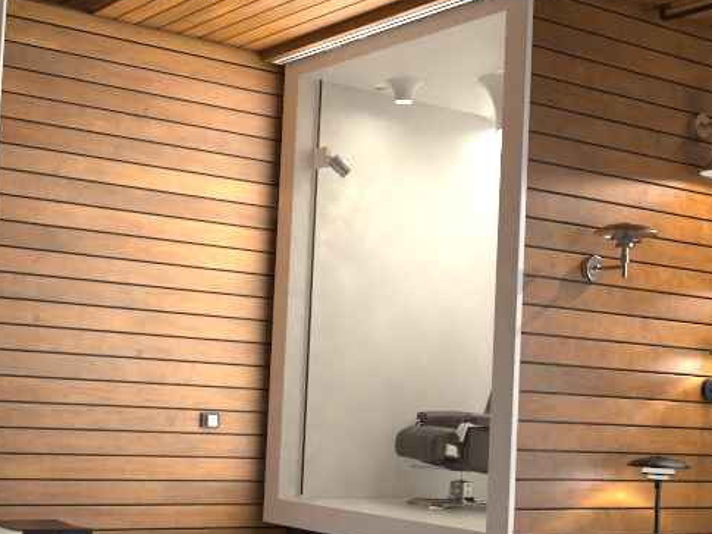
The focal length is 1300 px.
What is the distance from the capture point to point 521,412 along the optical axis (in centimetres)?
597

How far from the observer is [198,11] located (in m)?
6.91

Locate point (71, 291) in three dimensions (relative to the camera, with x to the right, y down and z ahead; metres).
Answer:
(-1.52, 0.13, 6.86)

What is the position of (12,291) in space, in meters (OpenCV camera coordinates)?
(-1.78, 0.12, 6.66)

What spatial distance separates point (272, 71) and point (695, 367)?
9.71 ft

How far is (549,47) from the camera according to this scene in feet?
20.4

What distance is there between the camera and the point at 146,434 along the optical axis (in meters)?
7.08

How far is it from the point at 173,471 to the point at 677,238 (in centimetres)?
297

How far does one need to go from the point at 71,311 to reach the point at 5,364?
1.53 feet

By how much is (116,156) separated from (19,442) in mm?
1639

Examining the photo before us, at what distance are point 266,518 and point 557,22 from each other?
321 cm

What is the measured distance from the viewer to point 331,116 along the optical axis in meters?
7.74

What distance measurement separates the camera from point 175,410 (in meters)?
7.20

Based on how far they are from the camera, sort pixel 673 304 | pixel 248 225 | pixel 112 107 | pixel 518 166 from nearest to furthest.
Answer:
pixel 518 166
pixel 673 304
pixel 112 107
pixel 248 225

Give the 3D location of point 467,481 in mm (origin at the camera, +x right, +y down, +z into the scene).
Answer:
(641, 1240, 7496)

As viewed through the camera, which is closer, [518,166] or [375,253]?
[518,166]

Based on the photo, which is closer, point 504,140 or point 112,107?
point 504,140

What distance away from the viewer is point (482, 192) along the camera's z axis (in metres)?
8.44

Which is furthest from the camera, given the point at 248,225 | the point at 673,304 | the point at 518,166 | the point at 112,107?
the point at 248,225

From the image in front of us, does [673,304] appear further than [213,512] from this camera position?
No

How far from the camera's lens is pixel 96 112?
23.0 feet

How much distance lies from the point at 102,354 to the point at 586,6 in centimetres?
306

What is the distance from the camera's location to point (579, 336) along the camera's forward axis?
245 inches
